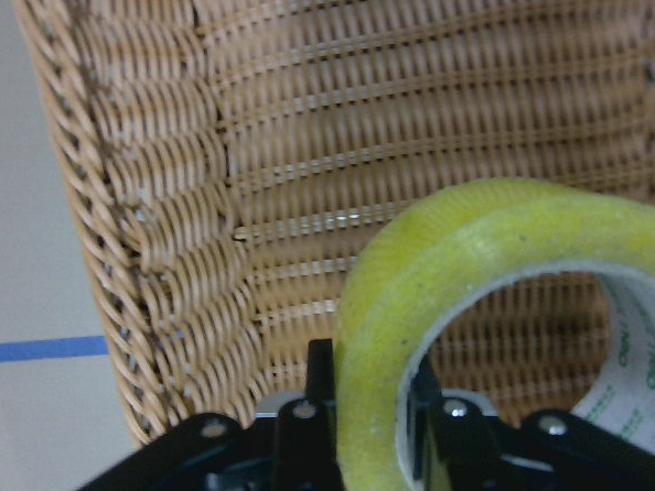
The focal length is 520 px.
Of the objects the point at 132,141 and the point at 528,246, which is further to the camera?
the point at 132,141

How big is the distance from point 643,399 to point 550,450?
0.07 metres

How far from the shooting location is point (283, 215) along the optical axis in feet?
0.71

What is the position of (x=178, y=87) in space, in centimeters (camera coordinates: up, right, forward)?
(6.0, -5.7, 19.6)

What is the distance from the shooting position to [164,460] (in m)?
0.10

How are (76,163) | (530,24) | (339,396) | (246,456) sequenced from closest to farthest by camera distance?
1. (246,456)
2. (339,396)
3. (76,163)
4. (530,24)

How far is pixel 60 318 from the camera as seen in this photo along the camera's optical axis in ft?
0.82

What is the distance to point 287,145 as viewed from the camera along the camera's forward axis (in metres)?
0.21

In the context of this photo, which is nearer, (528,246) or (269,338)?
(528,246)

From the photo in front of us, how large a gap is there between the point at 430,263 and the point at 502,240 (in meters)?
0.02

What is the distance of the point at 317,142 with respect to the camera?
20.9 cm

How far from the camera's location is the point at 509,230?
11.3 centimetres

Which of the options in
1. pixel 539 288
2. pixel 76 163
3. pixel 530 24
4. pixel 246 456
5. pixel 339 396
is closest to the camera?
pixel 246 456

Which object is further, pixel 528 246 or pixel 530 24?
pixel 530 24

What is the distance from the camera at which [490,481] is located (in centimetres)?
8.2

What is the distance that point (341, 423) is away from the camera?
0.12m

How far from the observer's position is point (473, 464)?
0.09 m

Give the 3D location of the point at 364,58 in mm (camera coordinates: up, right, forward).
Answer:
(73, 14, 202)

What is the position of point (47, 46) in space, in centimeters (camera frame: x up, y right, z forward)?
(6.1, -8.6, 15.9)

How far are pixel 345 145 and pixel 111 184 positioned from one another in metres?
0.09

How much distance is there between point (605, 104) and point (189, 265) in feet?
0.56

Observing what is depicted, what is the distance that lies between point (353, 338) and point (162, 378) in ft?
0.30

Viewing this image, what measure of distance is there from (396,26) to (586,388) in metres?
0.17
